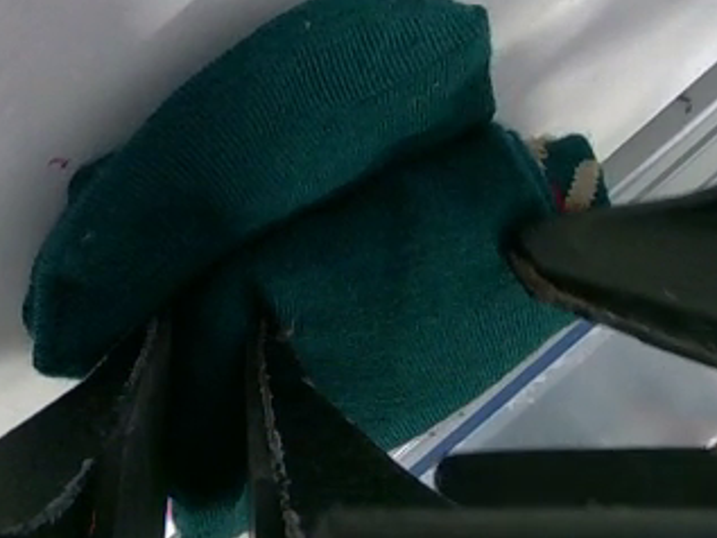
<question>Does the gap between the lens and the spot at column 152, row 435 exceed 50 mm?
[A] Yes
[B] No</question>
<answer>A</answer>
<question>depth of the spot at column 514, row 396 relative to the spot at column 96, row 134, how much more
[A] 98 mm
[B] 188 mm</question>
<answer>B</answer>
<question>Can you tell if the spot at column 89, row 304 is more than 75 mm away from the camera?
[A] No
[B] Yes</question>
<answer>B</answer>
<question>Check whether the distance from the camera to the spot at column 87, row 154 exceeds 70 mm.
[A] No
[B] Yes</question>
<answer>B</answer>
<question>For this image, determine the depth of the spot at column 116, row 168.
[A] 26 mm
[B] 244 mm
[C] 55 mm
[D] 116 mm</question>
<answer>D</answer>
